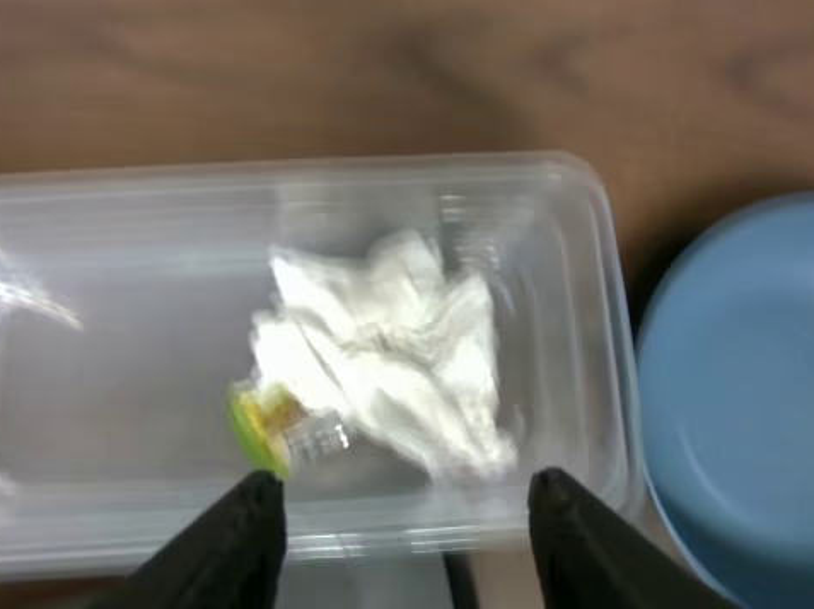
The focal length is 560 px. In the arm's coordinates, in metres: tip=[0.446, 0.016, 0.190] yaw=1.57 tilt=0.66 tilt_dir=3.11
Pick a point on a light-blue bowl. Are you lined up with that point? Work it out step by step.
Light-blue bowl: at (790, 355)
Going straight down, the gripper lands at: (389, 449)
Offset right in the image ~ 0.215 m
Offset up in the image ~ 0.047 m
Image right, in the arm's axes = (cos(yaw), sin(yaw)) = (cos(1.57), sin(1.57)) = (0.001, 1.000)
Image up, in the arm's axes = (-sin(yaw), cos(yaw)) = (-1.000, 0.001)
Move = offset right * image right + offset up * image up = 0.215 * (0.001, 1.000) + 0.047 * (-1.000, 0.001) = (-0.047, 0.215) m
Target = tip + move = (0.446, 0.016) + (-0.047, 0.215) = (0.399, 0.231) m
Distance to move = sqrt((-0.047)**2 + 0.215**2) = 0.220 m
Lined up (within 0.02 m)? 0.220 >= 0.02, so no
